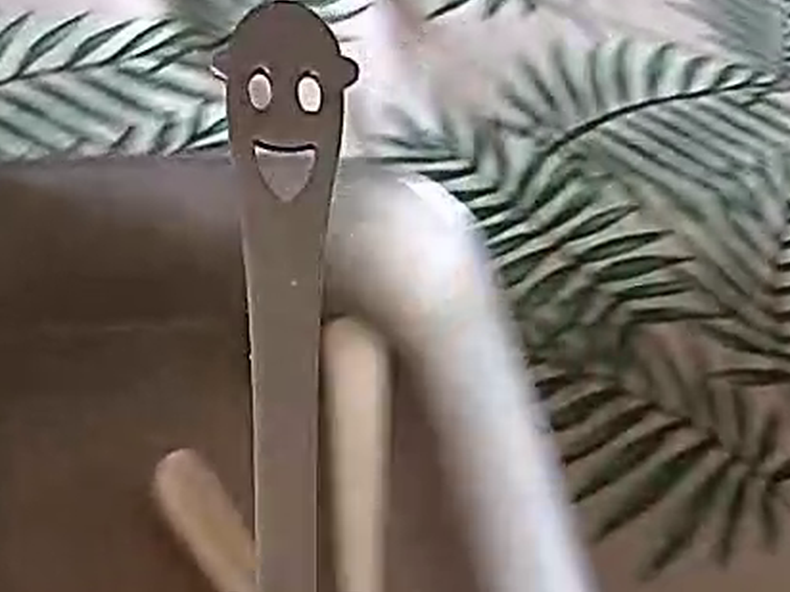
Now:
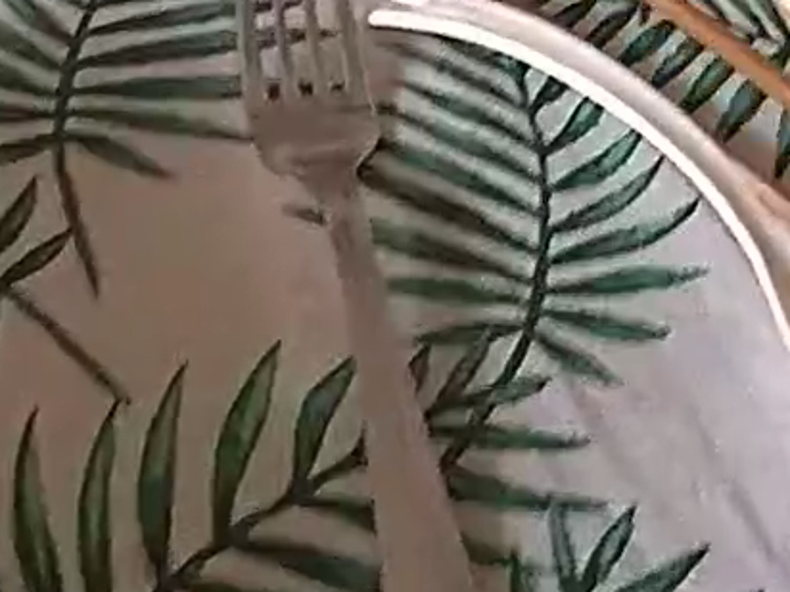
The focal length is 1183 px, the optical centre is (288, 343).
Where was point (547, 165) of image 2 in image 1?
out of view
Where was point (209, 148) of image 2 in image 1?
out of view
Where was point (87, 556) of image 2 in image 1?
out of view
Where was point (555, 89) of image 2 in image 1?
out of view
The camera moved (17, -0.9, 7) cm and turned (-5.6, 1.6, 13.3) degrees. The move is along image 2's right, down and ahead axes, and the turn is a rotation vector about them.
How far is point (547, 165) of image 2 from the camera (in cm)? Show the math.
Same point in image 1: out of view, so can't triangulate
Estimated depth: about 23.7 cm
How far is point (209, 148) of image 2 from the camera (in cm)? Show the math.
Same point in image 1: out of view, so can't triangulate
Estimated depth: about 23.6 cm
